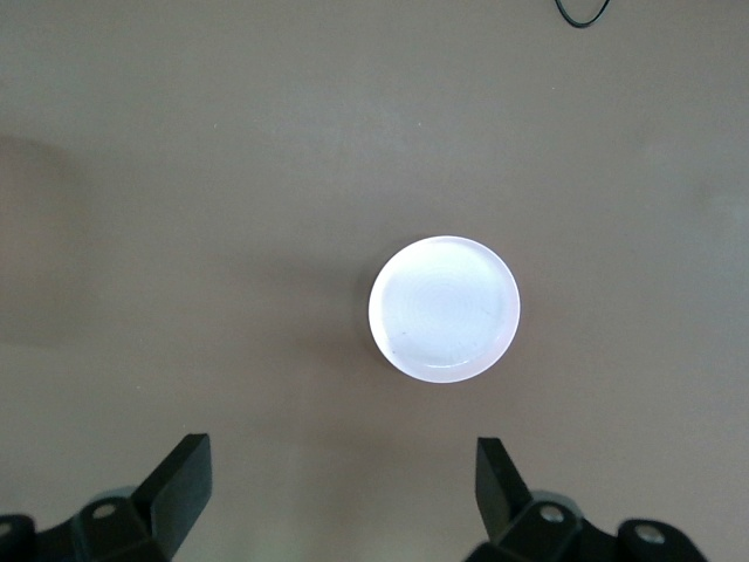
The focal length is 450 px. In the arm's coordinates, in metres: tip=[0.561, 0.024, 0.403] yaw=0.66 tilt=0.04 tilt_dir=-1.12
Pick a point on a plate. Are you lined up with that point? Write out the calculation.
Plate: pixel (446, 297)
Going straight down, the gripper lands at: (368, 279)
Error right in the image: about 0.097 m
Error up in the image: about -0.025 m
Image right, in the arm's axes = (cos(yaw), sin(yaw)) = (cos(0.66), sin(0.66)) = (0.790, 0.613)
Image up, in the arm's axes = (-sin(yaw), cos(yaw)) = (-0.613, 0.790)
Move = error right * image right + error up * image up = 0.097 * (0.790, 0.613) + (-0.025) * (-0.613, 0.790) = (0.092, 0.040) m
Target = tip + move = (0.561, 0.024) + (0.092, 0.040) = (0.653, 0.064) m
Length of the move = sqrt(0.092^2 + 0.040^2) = 0.100 m
Lined up (within 0.02 m)? 0.100 >= 0.02, so no
